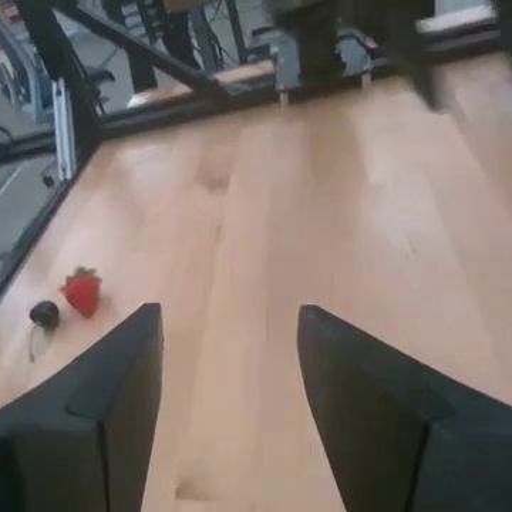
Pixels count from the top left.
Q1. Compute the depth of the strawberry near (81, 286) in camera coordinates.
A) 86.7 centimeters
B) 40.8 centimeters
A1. B) 40.8 centimeters

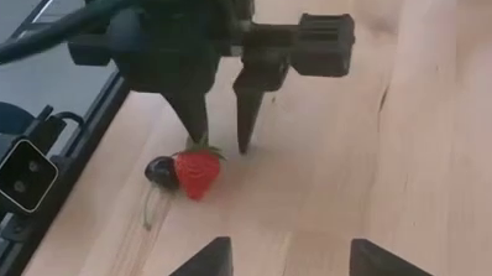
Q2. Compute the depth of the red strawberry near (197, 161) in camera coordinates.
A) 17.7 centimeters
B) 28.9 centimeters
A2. B) 28.9 centimeters

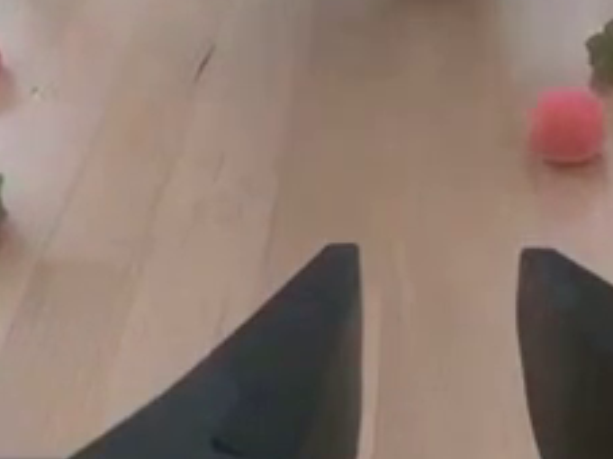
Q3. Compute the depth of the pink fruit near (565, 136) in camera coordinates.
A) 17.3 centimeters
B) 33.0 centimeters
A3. B) 33.0 centimeters

